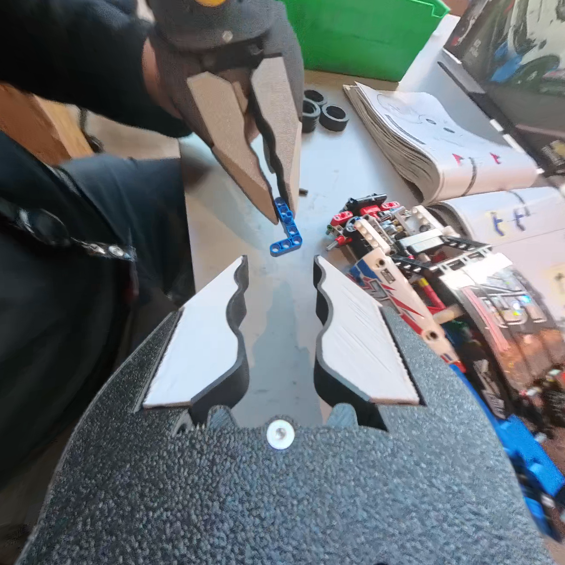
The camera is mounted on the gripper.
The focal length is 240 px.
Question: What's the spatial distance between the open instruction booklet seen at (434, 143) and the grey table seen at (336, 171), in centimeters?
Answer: 14

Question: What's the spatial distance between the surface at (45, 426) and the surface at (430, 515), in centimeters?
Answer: 25

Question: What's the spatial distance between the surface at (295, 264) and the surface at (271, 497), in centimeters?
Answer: 19

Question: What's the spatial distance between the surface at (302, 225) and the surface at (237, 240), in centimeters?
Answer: 7

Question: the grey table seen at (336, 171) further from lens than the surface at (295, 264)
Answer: Yes.

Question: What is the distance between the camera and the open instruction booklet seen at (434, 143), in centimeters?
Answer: 31

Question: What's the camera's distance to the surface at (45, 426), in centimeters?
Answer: 18

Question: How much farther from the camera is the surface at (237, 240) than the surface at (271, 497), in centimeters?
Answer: 19

